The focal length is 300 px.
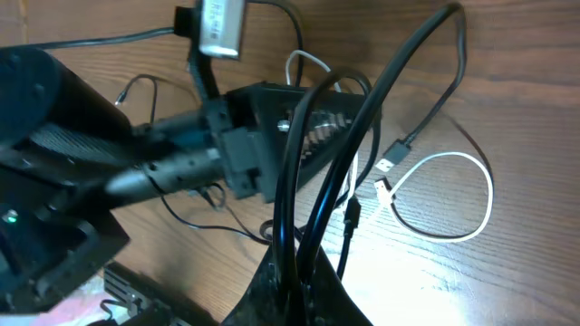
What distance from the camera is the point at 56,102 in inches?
5.13

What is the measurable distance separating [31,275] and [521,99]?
37.4 centimetres

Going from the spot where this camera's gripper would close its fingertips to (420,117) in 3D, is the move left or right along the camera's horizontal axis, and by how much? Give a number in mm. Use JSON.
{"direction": "right", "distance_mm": 132}

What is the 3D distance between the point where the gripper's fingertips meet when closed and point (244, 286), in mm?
391

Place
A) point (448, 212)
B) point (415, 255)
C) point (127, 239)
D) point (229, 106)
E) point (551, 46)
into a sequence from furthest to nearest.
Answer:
point (415, 255)
point (448, 212)
point (551, 46)
point (127, 239)
point (229, 106)

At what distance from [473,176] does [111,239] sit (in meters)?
0.304

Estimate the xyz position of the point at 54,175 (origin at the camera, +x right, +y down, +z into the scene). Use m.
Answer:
(-0.118, 0.007, 0.148)

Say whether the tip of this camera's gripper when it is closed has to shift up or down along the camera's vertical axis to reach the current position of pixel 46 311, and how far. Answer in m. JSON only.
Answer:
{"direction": "down", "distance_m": 0.058}

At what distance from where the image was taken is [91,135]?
0.149 m

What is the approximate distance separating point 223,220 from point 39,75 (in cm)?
34.3

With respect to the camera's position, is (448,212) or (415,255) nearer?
(448,212)

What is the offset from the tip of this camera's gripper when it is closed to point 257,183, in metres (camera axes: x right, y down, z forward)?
(-0.017, -0.022, 0.075)

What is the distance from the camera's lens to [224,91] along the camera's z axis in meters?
0.415

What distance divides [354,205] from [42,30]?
81.3 cm

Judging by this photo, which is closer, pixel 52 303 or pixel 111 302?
pixel 52 303

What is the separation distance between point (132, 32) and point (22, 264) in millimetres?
458

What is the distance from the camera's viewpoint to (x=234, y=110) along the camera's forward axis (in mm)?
167

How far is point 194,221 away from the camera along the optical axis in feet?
1.596

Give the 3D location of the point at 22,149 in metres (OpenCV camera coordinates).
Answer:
(-0.117, -0.005, 0.128)

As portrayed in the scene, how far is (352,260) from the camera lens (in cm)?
34.9

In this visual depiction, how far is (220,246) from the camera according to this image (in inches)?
18.19

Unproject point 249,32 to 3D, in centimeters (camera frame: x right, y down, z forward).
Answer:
(-4.9, -16.8, 38.0)

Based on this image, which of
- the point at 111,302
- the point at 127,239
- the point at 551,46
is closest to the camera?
the point at 127,239

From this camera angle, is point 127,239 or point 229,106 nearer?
point 229,106

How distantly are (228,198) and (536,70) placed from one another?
378 mm

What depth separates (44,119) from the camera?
12.7 cm

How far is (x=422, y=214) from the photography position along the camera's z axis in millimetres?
301
